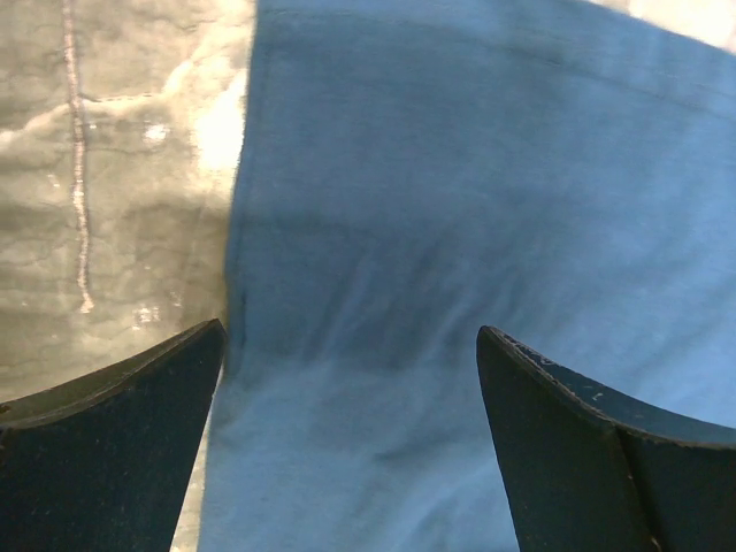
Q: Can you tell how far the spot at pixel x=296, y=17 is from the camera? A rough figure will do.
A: approximately 130 millimeters
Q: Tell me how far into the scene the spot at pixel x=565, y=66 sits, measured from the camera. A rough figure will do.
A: approximately 144 millimeters
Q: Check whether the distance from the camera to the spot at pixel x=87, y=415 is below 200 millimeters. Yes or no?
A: yes
